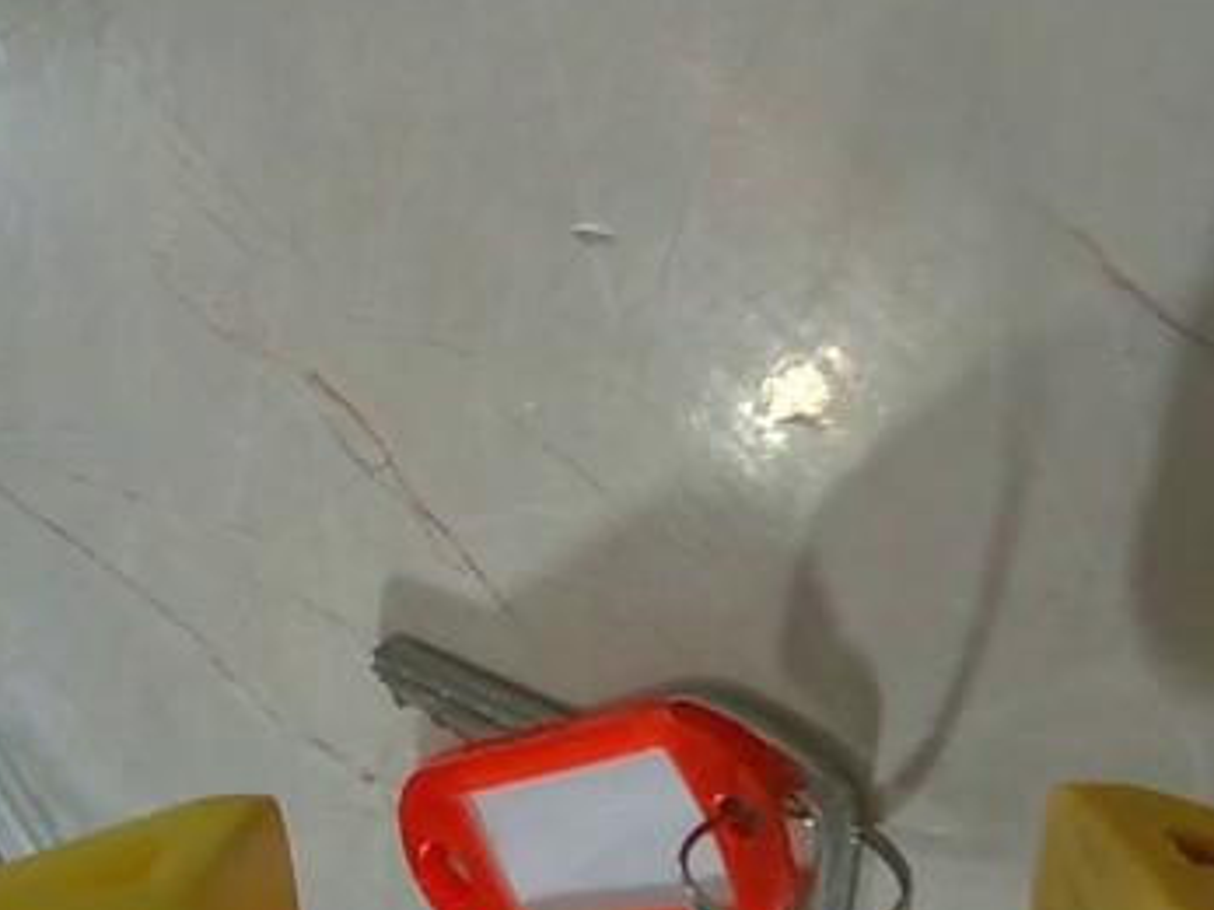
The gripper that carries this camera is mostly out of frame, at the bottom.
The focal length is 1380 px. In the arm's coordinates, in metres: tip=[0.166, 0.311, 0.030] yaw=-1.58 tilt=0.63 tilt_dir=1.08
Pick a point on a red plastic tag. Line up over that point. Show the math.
Red plastic tag: pixel (540, 834)
Where the gripper would land: (809, 741)
Error right in the image ≈ -0.027 m
Error up in the image ≈ -0.016 m
Image right, in the arm's axes = (cos(yaw), sin(yaw)) = (cos(-1.58), sin(-1.58)) = (-0.009, -1.000)
Image up, in the arm's axes = (-sin(yaw), cos(yaw)) = (1.000, -0.009)
Move = error right · image right + error up · image up = -0.027 · (-0.009, -1.000) + (-0.016) · (1.000, -0.009) = (-0.016, 0.027) m
Goal = tip + move = (0.166, 0.311) + (-0.016, 0.027) = (0.150, 0.338) m
Length of the move = √((-0.016)² + 0.027²) = 0.031 m
Lined up before the move (within 0.02 m)? 0.031 ≥ 0.02, so no
